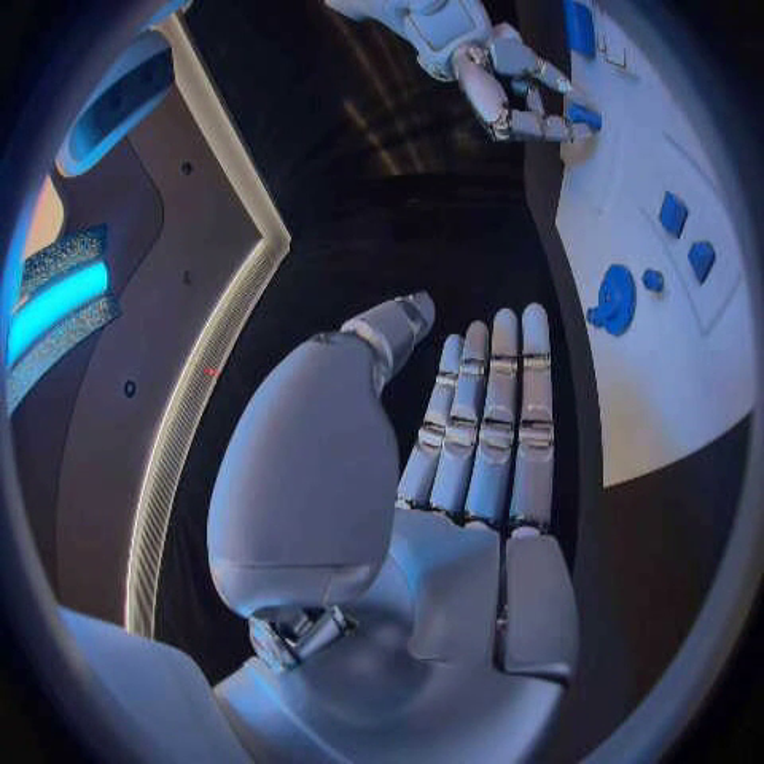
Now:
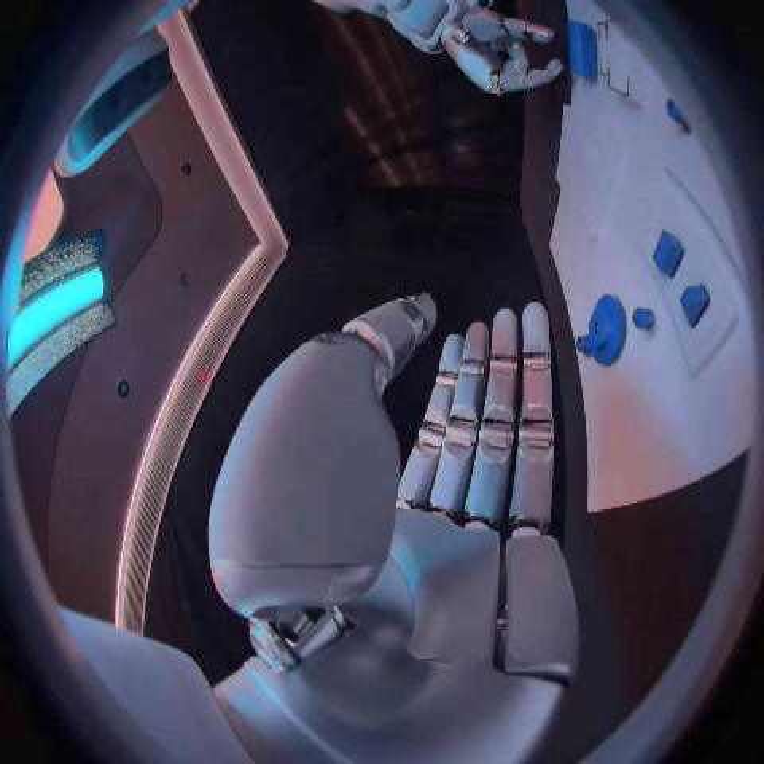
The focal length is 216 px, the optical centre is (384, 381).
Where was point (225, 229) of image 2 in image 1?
[226, 227]
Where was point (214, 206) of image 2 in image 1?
[214, 204]
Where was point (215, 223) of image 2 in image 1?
[217, 221]
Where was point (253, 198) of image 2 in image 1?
[254, 194]
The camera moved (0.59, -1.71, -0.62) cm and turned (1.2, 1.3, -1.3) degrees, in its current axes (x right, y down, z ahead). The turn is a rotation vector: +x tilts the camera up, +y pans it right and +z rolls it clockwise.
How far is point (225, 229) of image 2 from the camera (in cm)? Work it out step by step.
Match in image 1: (226, 227)
Lens distortion: too large to triangulate
Depth: about 118.7 cm
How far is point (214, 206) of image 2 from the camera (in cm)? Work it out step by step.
Match in image 1: (214, 204)
Lens distortion: too large to triangulate
Depth: about 107.6 cm
